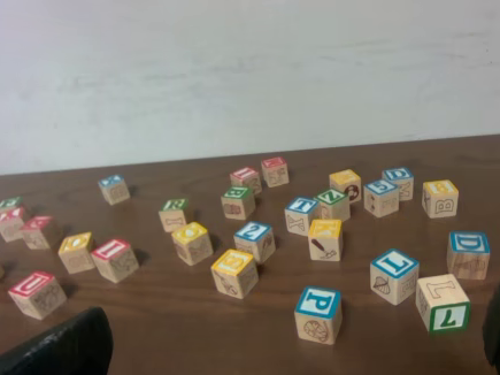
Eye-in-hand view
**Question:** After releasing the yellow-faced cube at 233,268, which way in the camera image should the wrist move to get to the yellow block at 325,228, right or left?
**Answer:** right

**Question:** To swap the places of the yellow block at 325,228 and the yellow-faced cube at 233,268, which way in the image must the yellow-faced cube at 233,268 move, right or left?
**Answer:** right

